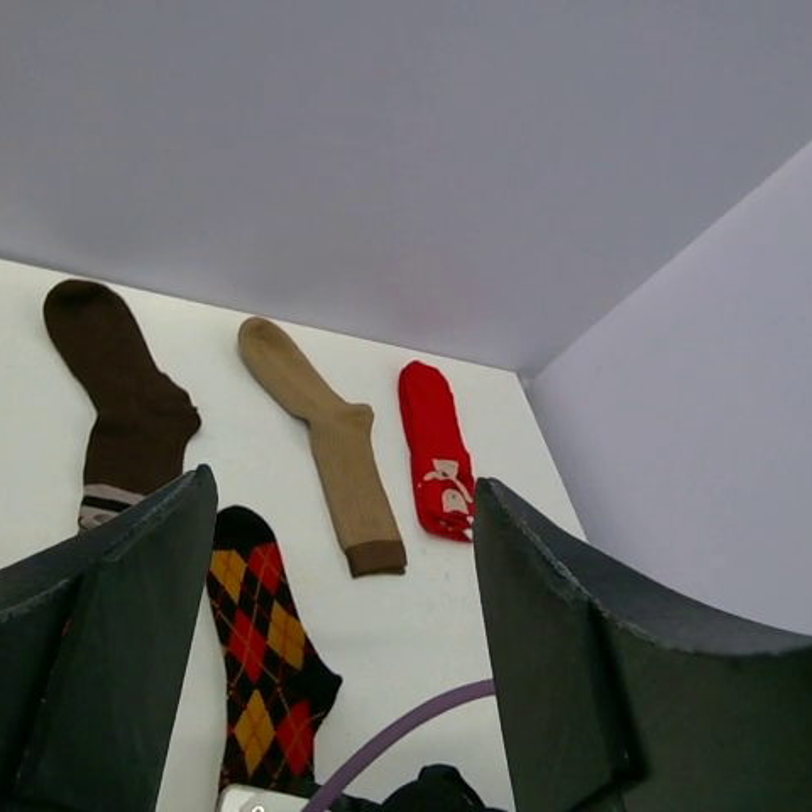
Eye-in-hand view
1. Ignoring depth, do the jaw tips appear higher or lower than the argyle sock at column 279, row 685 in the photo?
Higher.
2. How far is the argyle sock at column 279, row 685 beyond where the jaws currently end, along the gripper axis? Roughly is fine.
Roughly 0.09 m.
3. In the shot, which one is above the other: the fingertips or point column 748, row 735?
The fingertips.
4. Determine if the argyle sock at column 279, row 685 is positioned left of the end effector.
Yes.
